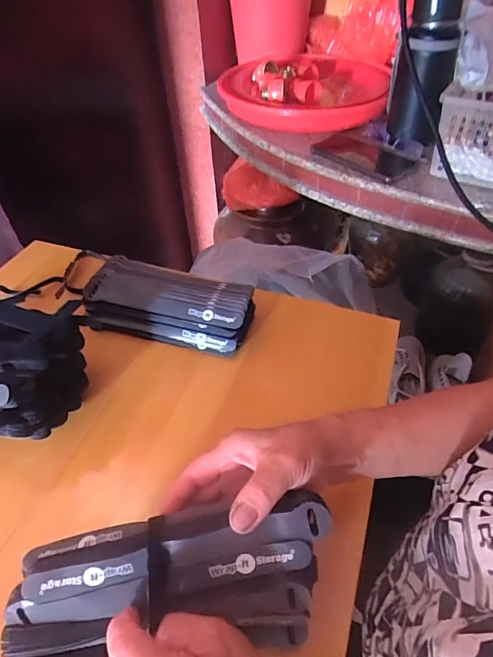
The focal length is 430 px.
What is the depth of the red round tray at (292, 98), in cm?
86.0
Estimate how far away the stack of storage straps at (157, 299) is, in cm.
54.7
